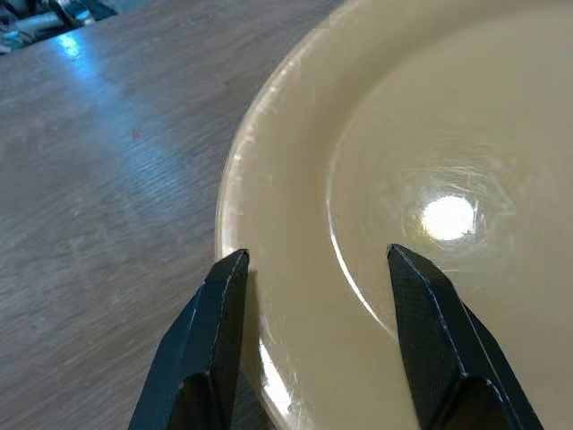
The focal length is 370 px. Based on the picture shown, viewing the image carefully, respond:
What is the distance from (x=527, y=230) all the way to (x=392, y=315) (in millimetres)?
50

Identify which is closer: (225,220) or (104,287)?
(225,220)

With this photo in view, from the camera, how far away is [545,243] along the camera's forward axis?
11.1cm

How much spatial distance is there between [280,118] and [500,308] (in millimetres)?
90

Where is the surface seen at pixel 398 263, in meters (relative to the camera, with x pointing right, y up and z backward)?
(0.031, -0.015, -0.106)

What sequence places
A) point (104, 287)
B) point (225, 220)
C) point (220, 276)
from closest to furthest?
point (220, 276) < point (225, 220) < point (104, 287)

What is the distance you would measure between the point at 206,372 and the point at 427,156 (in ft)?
0.33

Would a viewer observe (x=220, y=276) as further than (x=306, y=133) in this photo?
No

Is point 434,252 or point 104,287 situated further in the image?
point 104,287

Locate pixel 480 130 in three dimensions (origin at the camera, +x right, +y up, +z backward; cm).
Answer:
(6.6, 2.9, -12.7)

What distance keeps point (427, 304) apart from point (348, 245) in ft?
0.14

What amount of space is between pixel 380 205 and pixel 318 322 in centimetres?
4.5

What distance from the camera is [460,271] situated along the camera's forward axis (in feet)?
0.36

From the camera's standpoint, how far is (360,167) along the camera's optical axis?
0.430ft

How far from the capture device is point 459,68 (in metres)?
0.14

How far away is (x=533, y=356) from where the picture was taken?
0.10m

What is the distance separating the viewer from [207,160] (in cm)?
18.0

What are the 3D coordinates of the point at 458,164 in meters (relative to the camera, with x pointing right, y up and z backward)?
(0.057, 0.017, -0.123)

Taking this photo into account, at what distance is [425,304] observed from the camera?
8.4cm

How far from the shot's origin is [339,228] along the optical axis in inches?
4.92

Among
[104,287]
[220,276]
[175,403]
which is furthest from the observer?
[104,287]

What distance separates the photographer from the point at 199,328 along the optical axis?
0.07 m
